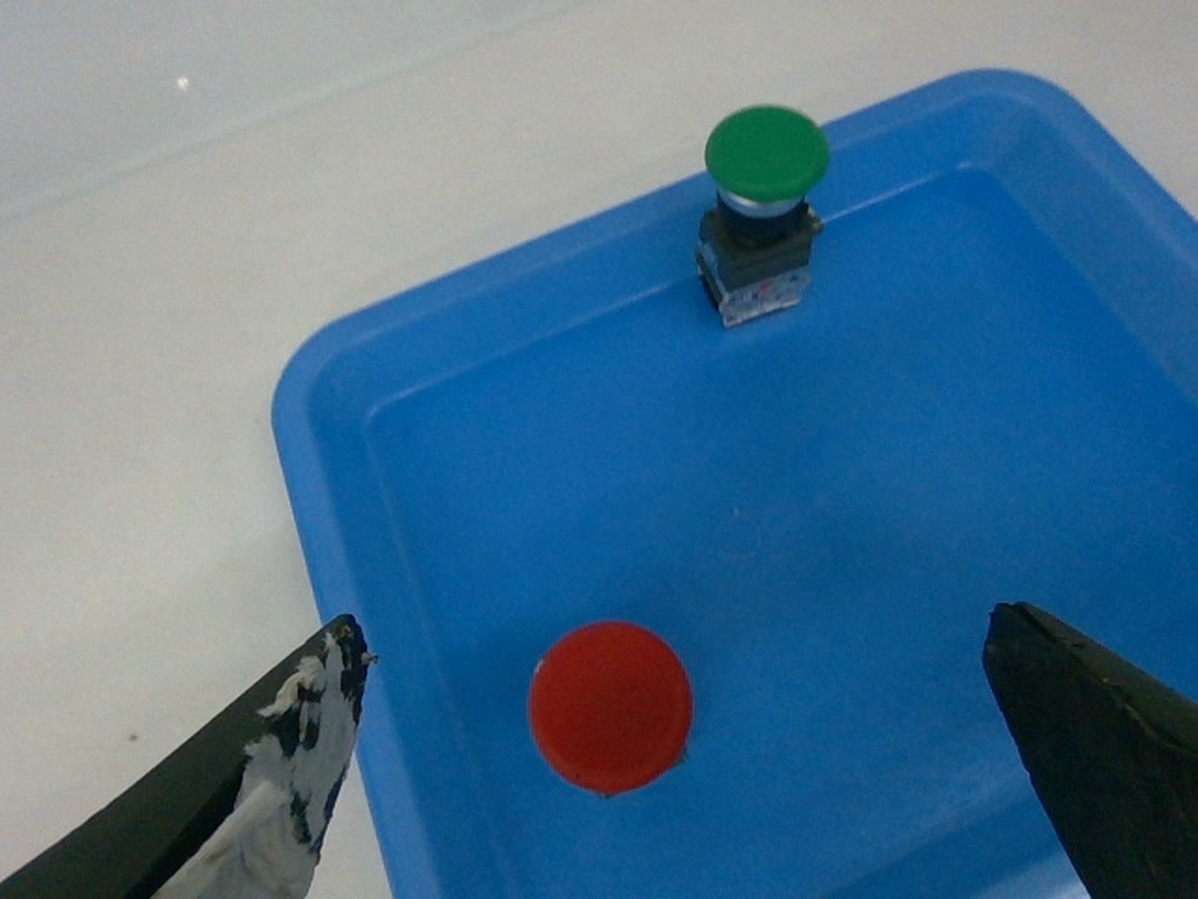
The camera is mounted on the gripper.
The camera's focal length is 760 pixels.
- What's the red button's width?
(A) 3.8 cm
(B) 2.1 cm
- A
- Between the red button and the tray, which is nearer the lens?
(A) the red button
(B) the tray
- A
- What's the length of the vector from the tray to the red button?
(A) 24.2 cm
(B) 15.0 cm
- B
